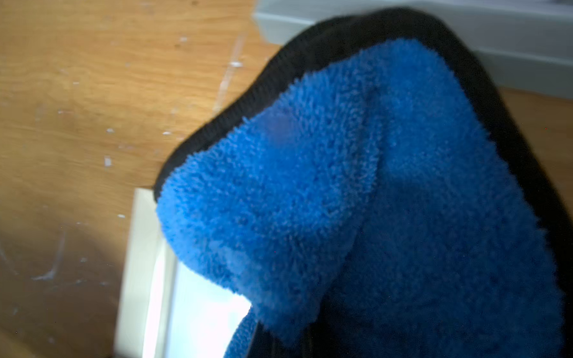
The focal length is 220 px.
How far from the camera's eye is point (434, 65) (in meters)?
0.082

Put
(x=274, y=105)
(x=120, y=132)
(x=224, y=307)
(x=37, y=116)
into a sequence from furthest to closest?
(x=37, y=116)
(x=120, y=132)
(x=224, y=307)
(x=274, y=105)

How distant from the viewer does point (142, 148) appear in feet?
0.463

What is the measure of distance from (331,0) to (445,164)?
82mm

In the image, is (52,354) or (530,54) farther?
(52,354)

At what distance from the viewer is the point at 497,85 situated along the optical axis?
3.49 inches

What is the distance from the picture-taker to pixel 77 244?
0.499 feet

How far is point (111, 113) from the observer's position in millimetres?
149

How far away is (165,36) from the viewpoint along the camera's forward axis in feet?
0.455

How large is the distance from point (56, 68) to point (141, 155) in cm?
11.4

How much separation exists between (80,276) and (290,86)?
19.4 cm

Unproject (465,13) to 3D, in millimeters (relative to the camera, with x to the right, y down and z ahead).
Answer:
(68, -59, 84)

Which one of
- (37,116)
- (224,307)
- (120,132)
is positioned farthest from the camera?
(37,116)

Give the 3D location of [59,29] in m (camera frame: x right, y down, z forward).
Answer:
(-0.184, -0.113, 0.165)

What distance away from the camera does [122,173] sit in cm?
14.5

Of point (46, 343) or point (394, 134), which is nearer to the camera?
point (394, 134)

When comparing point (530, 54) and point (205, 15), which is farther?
point (205, 15)

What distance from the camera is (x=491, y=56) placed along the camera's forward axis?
0.276ft

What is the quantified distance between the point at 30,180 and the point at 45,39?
0.110 m

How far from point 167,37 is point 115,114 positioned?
0.063 metres

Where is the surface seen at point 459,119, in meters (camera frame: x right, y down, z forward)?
(0.064, -0.021, 0.082)

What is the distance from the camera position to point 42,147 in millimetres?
165

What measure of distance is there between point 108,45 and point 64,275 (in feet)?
0.532
